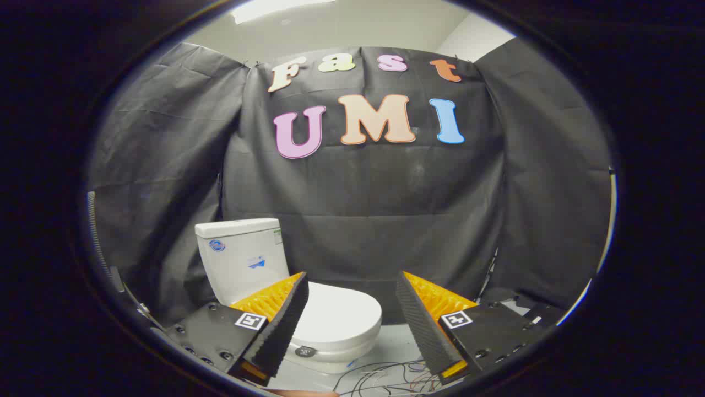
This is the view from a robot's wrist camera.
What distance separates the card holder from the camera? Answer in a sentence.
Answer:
I can't tell, because I don't see any card holder.
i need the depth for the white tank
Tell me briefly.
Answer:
51.1 centimeters.
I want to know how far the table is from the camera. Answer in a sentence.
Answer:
No table in view, so I can't say.
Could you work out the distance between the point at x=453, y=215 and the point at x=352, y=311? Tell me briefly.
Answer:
Looks like 65.1 centimeters.
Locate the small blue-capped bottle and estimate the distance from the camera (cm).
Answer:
I can't answer that: there isn't a small blue-capped bottle in the photo.
